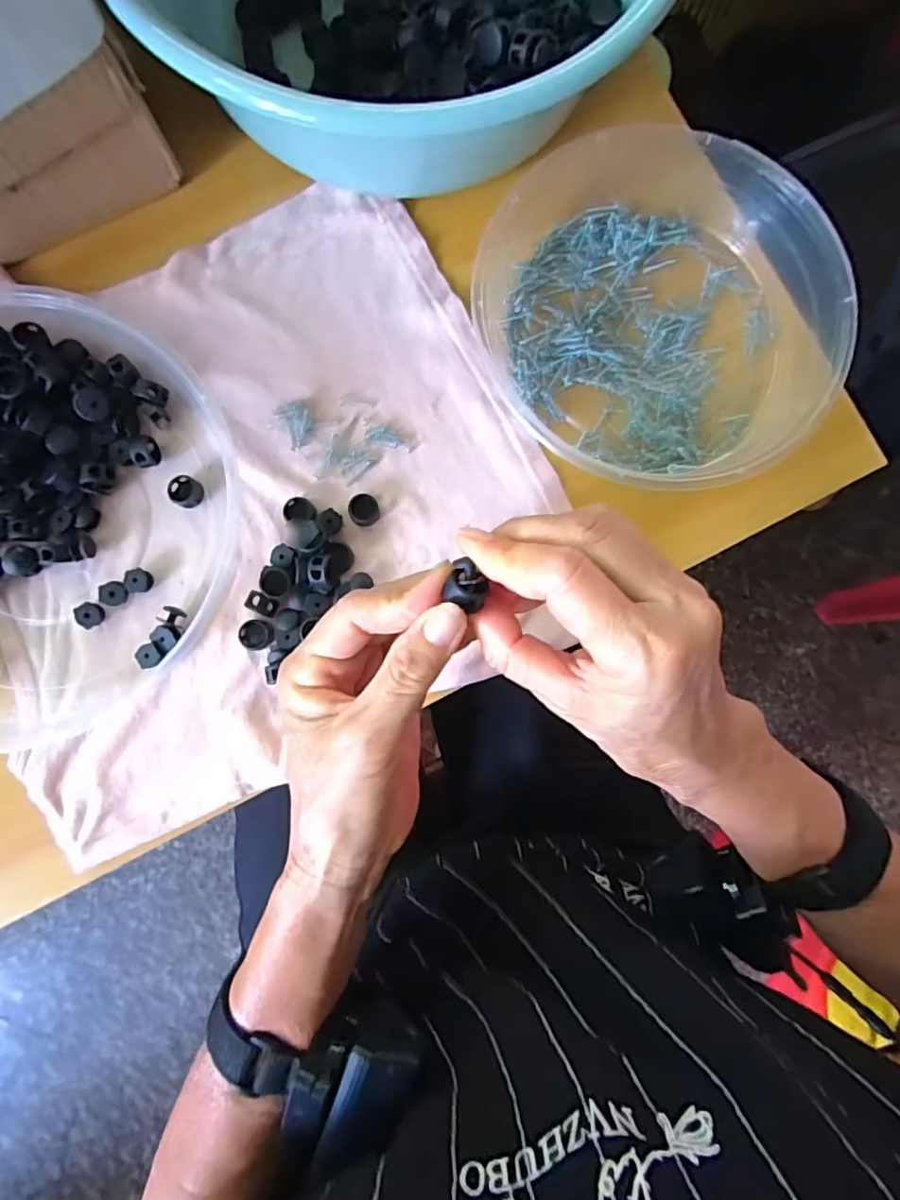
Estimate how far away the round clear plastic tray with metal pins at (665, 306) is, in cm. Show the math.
Edges: (472, 306), (858, 306)
Actual size ~ 22.1 cm
Apparent size = 858 - 472 = 386 px
Focal length ~ 570 px
Distance = focal length * actual size / apparent size = 570 * 22.1 / 386 = 32.6 cm
